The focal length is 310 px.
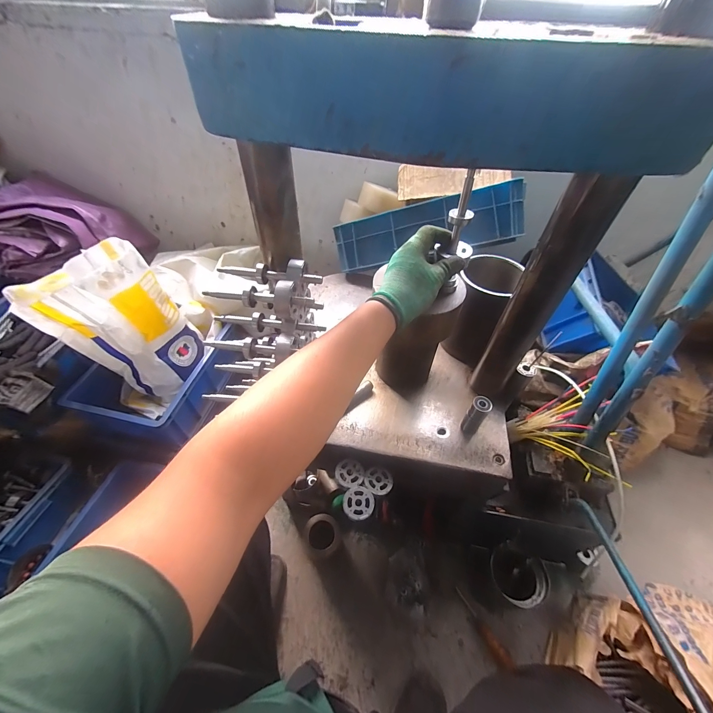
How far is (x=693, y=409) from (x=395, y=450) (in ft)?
3.501

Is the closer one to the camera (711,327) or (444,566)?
(444,566)

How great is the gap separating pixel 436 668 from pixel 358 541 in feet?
0.982

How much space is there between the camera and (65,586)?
176 millimetres

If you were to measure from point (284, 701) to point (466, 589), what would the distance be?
572mm

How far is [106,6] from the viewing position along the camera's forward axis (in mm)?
758

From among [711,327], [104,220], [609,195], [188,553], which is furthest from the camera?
[711,327]

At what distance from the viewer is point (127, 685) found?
0.546 feet

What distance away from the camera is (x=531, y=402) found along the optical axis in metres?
0.741

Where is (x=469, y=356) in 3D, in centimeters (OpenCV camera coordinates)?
(24.0, -0.1, 66.7)

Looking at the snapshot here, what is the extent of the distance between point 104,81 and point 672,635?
1.833 meters

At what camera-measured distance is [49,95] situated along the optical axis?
926 mm

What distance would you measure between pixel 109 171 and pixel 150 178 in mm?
133

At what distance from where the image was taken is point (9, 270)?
0.893 meters

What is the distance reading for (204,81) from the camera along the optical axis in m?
0.308

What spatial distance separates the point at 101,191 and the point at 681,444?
2190mm

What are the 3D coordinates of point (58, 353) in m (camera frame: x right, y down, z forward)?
(-0.713, -0.006, 0.750)

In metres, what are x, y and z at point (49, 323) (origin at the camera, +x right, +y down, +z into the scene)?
(-0.642, -0.068, 0.654)

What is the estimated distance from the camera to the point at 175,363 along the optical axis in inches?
34.30

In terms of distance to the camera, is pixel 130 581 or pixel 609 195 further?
pixel 609 195

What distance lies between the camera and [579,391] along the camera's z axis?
2.042 feet

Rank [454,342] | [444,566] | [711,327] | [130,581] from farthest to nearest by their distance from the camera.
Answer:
[711,327] > [444,566] > [454,342] > [130,581]
